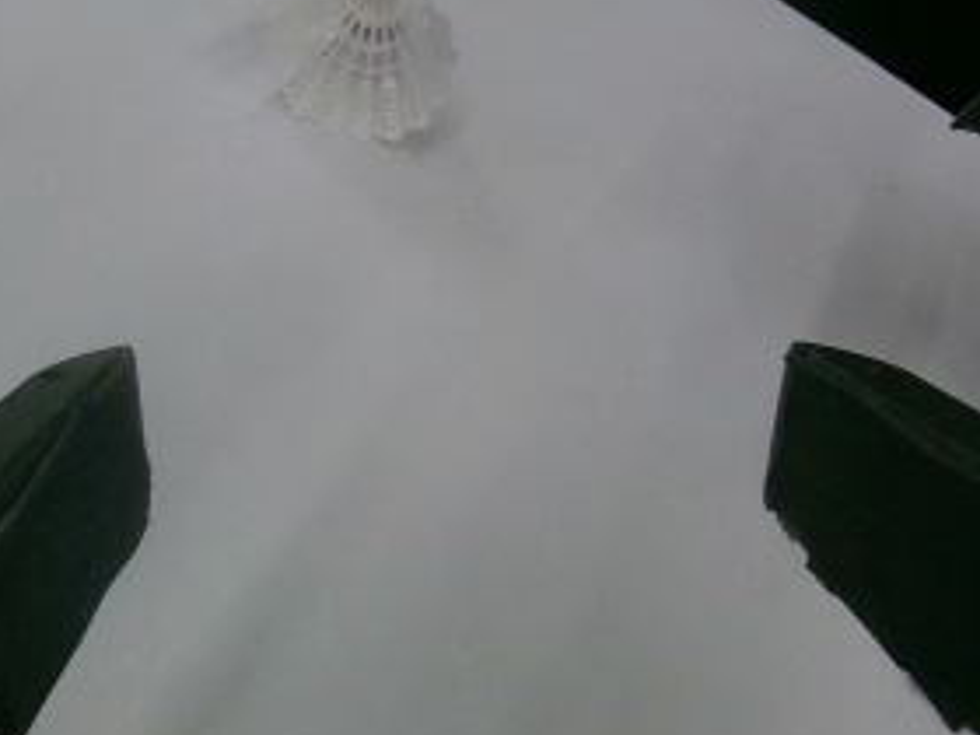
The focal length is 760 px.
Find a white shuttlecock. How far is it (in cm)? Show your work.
Position in the image: (362, 40)
Edges: (283, 73), (450, 34)
Apparent size = √((450 - 283)² + (73 - 34)²) = 171 px
Real size ≈ 6.2 cm
Distance from the camera = focal length · real size / apparent size = 760 · 6.2 / 171 = 27.6 cm
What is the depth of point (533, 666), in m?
0.203
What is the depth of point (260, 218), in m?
0.246
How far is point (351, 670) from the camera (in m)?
0.190
